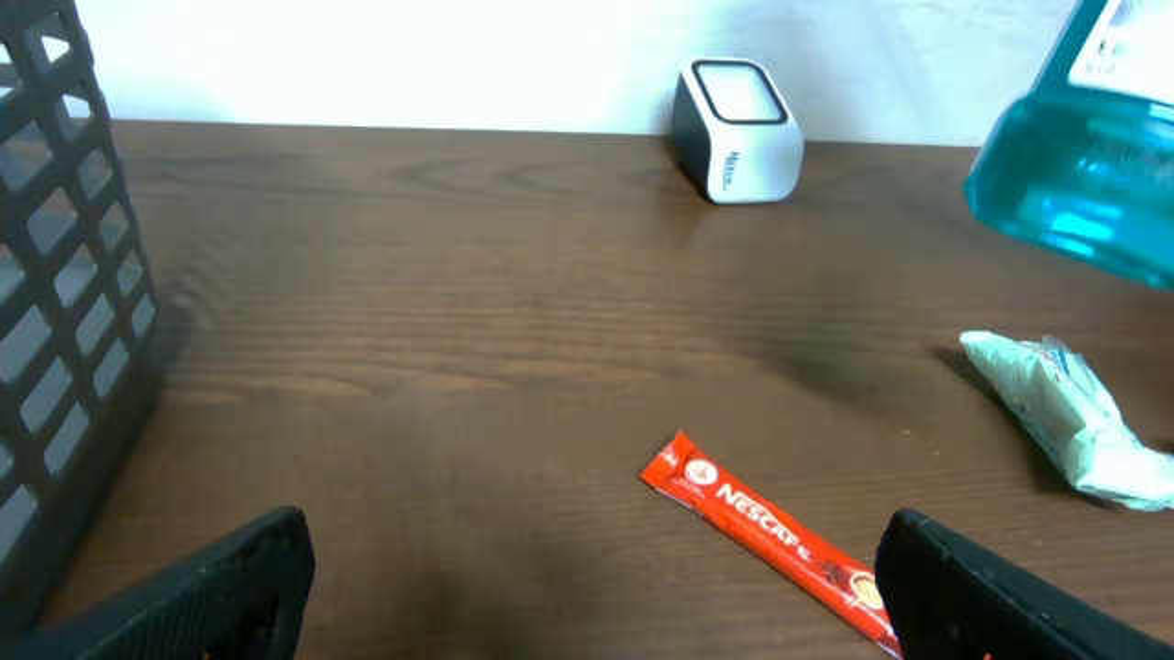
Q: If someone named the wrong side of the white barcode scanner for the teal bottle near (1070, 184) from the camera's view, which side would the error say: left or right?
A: Left.
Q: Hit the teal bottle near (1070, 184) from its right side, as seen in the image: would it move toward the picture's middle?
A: Yes.
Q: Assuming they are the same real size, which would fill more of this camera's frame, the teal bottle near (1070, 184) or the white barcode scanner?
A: The teal bottle.
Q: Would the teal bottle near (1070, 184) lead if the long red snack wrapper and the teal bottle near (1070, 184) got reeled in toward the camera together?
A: Yes.
